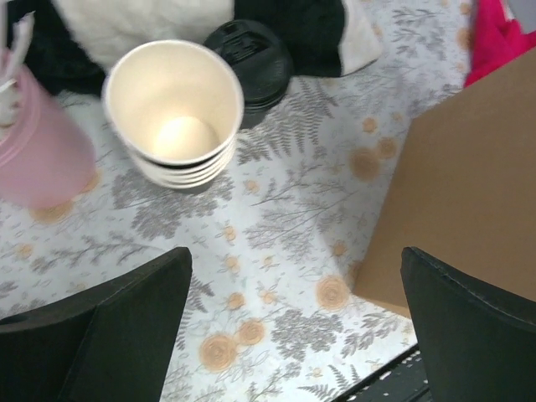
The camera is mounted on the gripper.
**For the next grasp on the pink cup seen at x=33, y=171, shift left or shift right?**
left

**Is the round black lid seen at x=243, y=41 within a radius of 20 cm around the gripper fingertips?**
no

**How far off is the pink cup seen at x=33, y=171 from whoever took this picture, in cm?**
29.0 cm

